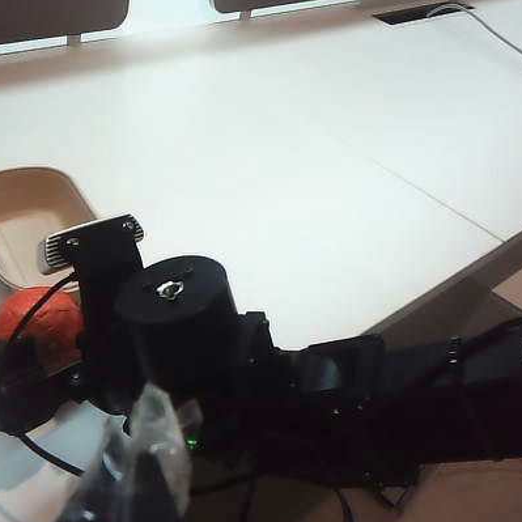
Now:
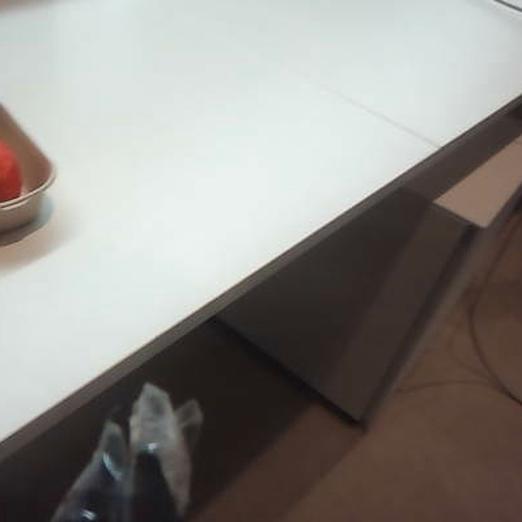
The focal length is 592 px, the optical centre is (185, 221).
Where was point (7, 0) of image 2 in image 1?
[80, 64]
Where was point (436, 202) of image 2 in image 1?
[494, 291]
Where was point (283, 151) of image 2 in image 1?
[341, 238]
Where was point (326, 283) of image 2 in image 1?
hidden
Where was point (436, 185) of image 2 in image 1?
[494, 277]
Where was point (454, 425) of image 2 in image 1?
[496, 518]
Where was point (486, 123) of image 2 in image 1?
out of view
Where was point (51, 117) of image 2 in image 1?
[115, 188]
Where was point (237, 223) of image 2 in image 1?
[292, 315]
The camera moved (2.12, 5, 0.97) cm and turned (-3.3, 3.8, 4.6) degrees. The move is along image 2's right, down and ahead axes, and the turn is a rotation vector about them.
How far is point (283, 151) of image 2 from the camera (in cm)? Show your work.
Match in image 1: (341, 238)
Lens distortion: small
With the camera's turn undone = (341, 238) rotated by (3.3, -3.8, -4.6) degrees = (299, 193)
Shift in y = 193 - 151 = 42 px
Pixels from centre = 193 - 221 = -28 px
Depth = (focal length × move down - pixels from centre × move ahead) / shift = (592 × 5 - (-28) × 0.97) / 42 = (2960 - (-27.16)) / 42 = 2987.16 / 42 = 71.1 cm
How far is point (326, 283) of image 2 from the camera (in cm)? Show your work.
Match in image 1: hidden, so can't triangulate
Estimated depth ≈ 113.5 cm
